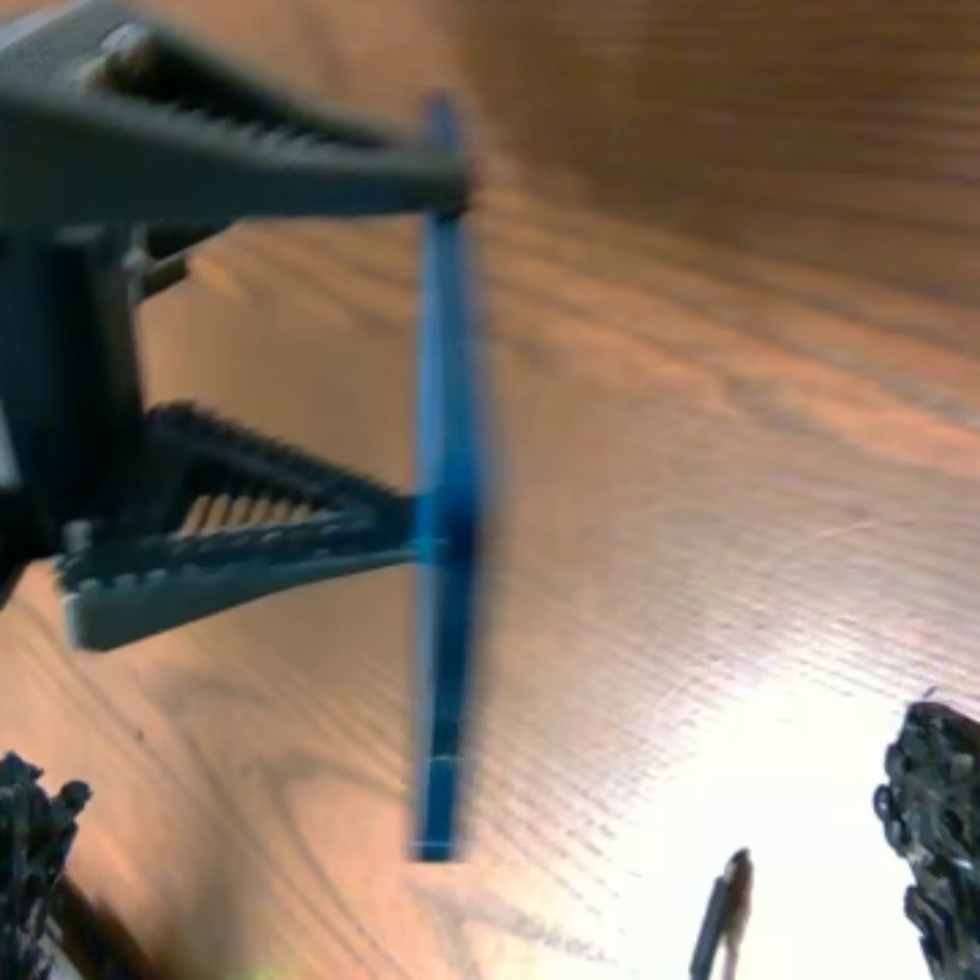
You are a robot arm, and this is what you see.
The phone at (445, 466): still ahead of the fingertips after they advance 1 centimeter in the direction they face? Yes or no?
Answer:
yes
